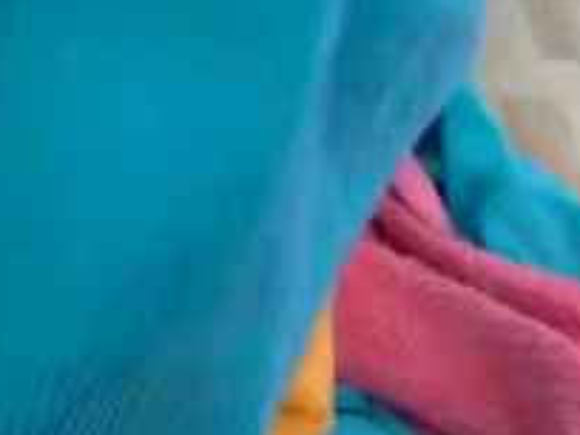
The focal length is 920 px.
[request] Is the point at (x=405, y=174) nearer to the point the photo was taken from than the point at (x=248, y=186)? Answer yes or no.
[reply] No.
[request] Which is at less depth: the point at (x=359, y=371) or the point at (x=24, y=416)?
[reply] The point at (x=24, y=416).
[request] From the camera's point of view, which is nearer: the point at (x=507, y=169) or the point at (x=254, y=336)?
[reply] The point at (x=254, y=336).
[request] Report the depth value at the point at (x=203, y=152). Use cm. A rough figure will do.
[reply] 12 cm.
